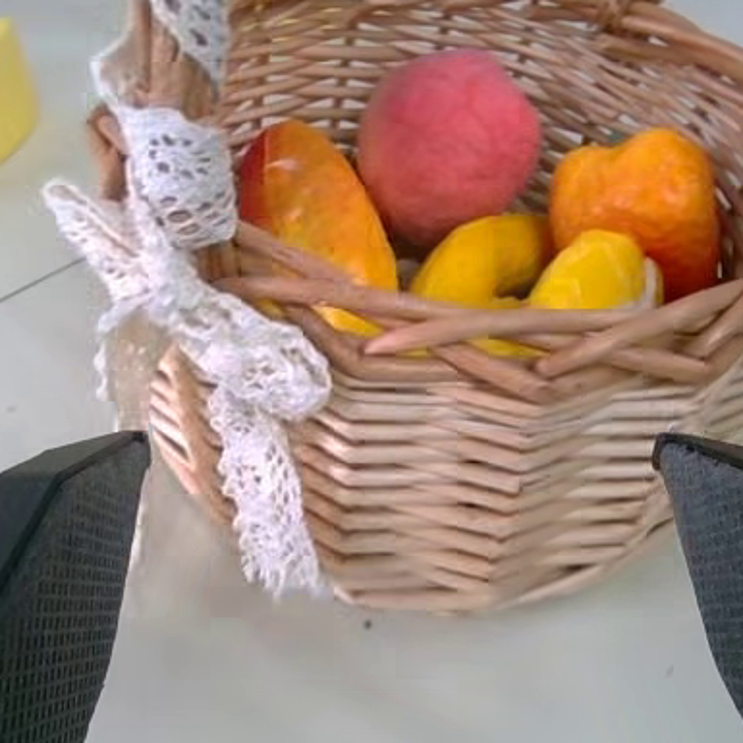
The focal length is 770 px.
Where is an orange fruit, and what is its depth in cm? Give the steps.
Location: (645, 188)
Endpoints: (550, 213), (715, 213)
Span in the image = 715 - 550 = 165 px
Actual span ≈ 4.8 cm
Distance from the camera = focal length × actual span / span in the image = 770 × 4.8 / 165 = 22.4 cm
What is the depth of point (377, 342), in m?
0.137
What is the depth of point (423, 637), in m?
0.199
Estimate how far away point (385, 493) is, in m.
0.167
